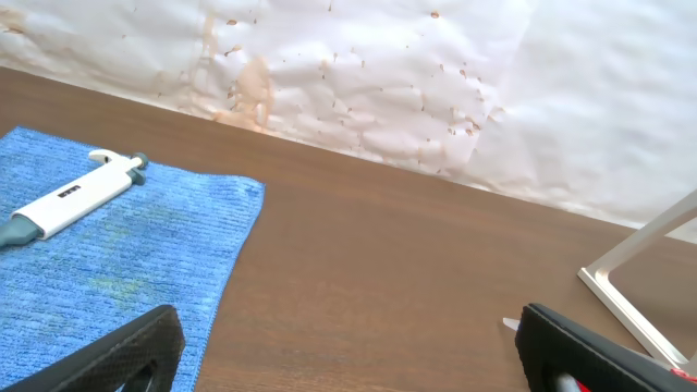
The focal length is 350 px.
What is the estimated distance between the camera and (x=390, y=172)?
60.9cm

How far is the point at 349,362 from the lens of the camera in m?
0.278

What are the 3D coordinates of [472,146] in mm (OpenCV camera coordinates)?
(230, -89, 619)

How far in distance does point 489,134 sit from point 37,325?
624 millimetres

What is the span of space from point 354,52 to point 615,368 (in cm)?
55.1

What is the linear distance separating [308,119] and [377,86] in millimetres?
126

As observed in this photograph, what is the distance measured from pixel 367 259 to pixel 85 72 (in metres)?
0.543

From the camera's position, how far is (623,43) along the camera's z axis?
545 millimetres

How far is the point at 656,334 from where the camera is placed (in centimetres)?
39.2

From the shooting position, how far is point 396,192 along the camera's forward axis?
550 millimetres

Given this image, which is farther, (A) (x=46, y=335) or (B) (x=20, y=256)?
(B) (x=20, y=256)

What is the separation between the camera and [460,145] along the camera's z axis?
0.618 m

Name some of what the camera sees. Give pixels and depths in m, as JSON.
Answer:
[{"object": "cloth", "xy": [120, 272], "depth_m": 0.287}, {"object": "pale stained wall", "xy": [381, 76], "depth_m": 0.565}]

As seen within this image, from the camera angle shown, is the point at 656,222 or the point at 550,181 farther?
the point at 550,181

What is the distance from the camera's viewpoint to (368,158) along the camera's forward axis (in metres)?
0.629

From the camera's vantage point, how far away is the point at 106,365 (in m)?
0.072

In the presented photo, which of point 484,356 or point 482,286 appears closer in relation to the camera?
point 484,356

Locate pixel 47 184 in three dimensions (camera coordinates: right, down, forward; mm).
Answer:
(-295, -13, 351)
